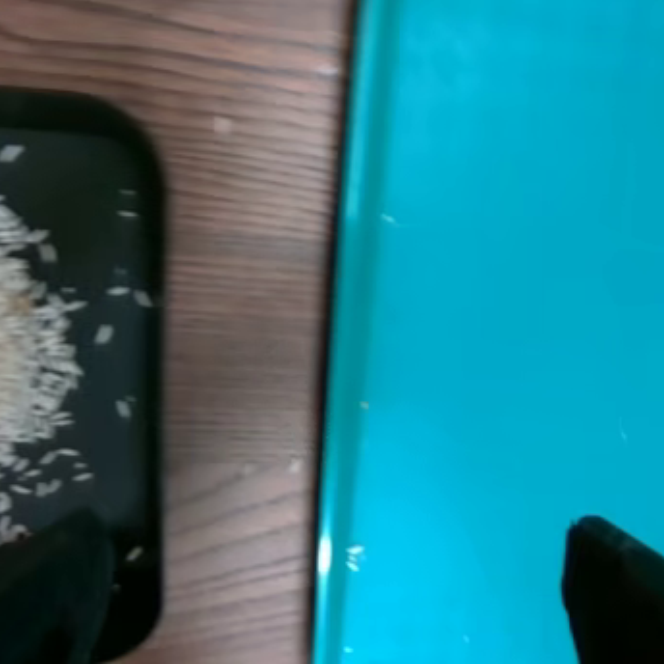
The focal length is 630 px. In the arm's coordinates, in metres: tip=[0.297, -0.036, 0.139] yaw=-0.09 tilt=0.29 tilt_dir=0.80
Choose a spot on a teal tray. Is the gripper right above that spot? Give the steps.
Teal tray: at (643, 342)
Spot straight below the gripper: (264, 319)
Offset right in the picture ~ 0.160 m
Offset up in the picture ~ -0.015 m
Picture right, in the arm's axes = (cos(yaw), sin(yaw)) = (cos(-0.09), sin(-0.09)) = (0.996, -0.090)
Picture up, in the arm's axes = (-sin(yaw), cos(yaw)) = (0.090, 0.996)
Move = offset right * picture right + offset up * picture up = 0.160 * (0.996, -0.090) + (-0.015) * (0.090, 0.996) = (0.158, -0.029) m
Goal = tip + move = (0.297, -0.036) + (0.158, -0.029) = (0.455, -0.065) m
Distance to move = sqrt(0.158**2 + (-0.029)**2) = 0.161 m
Lined up (within 0.02 m)? 0.161 >= 0.02, so no
